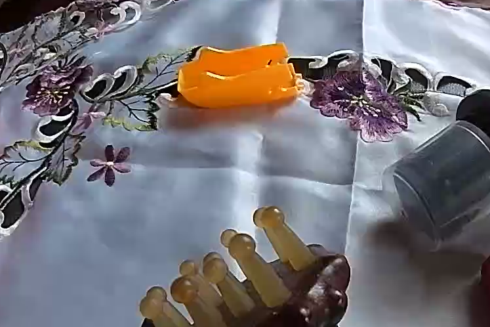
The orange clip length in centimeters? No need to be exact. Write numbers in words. seven centimetres
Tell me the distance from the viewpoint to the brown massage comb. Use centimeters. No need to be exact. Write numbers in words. eleven centimetres
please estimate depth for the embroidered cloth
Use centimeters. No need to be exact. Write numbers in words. twenty-one centimetres
